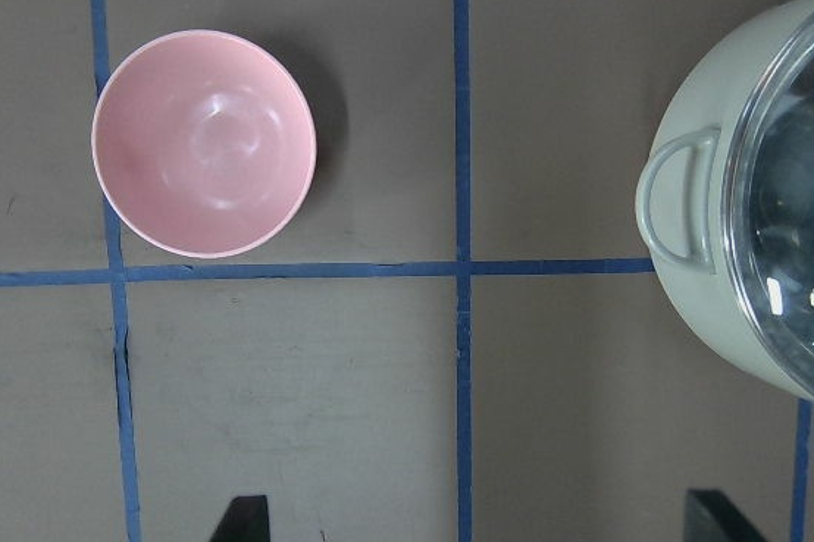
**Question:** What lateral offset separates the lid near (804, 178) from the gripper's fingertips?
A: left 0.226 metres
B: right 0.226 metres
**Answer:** B

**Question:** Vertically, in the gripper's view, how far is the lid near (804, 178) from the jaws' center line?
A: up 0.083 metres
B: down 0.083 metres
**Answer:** A

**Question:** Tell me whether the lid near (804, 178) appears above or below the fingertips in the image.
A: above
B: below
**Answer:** A

